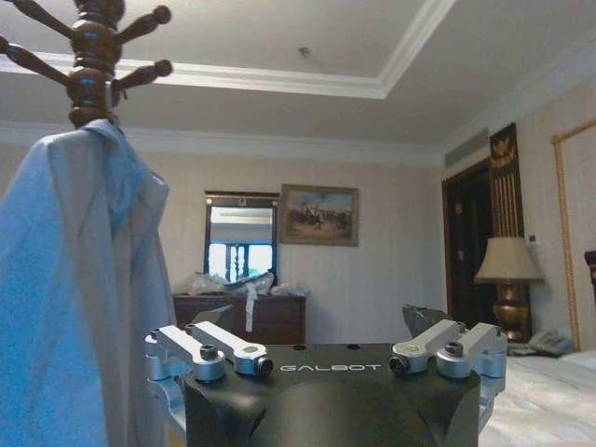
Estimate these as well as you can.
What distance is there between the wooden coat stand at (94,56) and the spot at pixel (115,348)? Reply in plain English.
About 53 cm.
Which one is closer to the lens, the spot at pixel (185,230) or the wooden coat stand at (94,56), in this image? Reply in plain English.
It's the wooden coat stand at (94,56).
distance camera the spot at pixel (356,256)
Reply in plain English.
The camera is 385 cm from the spot at pixel (356,256).
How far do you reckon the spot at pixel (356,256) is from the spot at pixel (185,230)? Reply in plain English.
Approximately 176 cm.
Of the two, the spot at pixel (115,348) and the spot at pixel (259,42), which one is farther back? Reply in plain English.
The spot at pixel (259,42).
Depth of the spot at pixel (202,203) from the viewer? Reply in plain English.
Roughly 371 cm.
